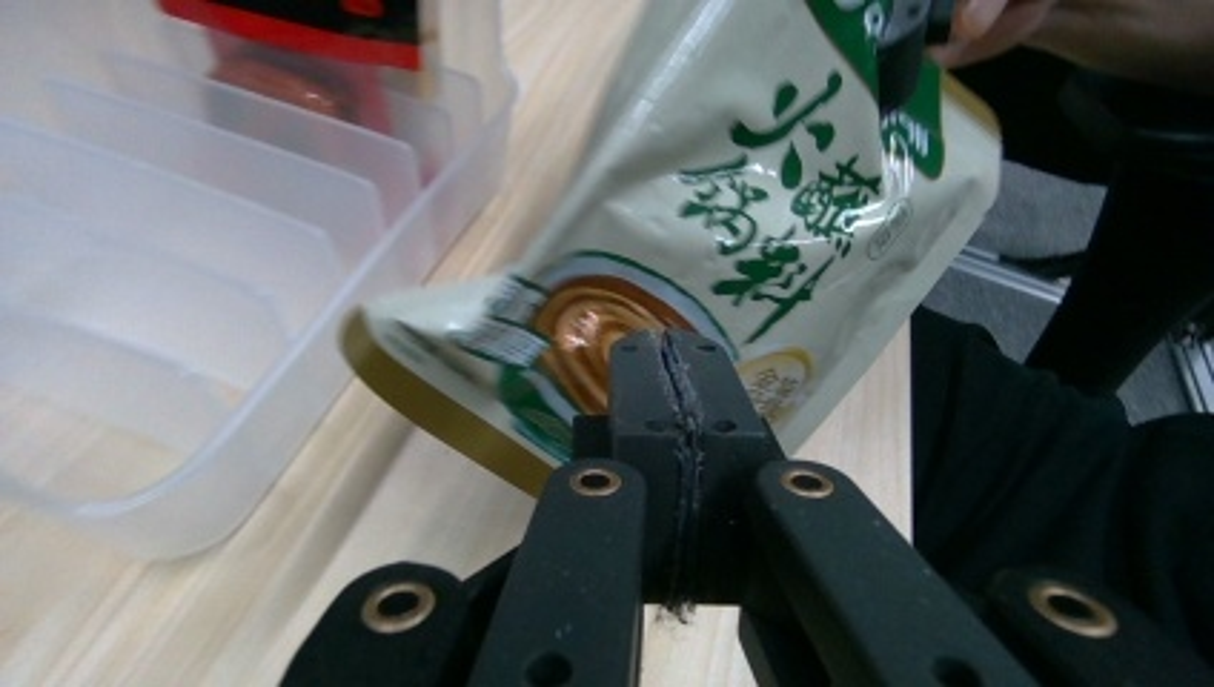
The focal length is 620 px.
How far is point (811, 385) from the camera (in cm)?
15.7
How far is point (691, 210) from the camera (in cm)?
13.9
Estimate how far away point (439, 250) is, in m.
0.252
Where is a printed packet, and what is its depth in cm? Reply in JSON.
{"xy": [768, 213], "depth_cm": 14.2}
